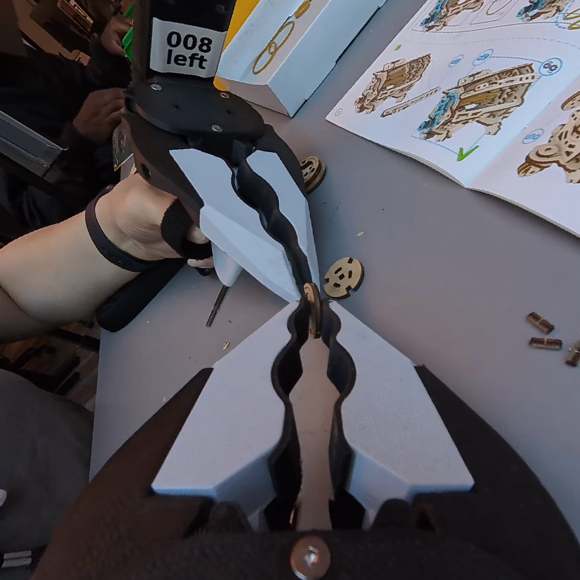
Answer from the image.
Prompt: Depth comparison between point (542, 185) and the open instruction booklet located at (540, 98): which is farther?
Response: The open instruction booklet located at (540, 98).

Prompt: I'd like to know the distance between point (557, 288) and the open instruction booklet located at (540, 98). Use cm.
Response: About 9.4cm.

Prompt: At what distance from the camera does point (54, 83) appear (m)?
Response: About 0.903m.

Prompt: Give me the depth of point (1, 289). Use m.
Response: About 0.335m.

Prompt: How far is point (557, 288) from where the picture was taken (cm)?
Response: About 11.1cm.

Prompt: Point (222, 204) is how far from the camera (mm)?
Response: About 166mm.

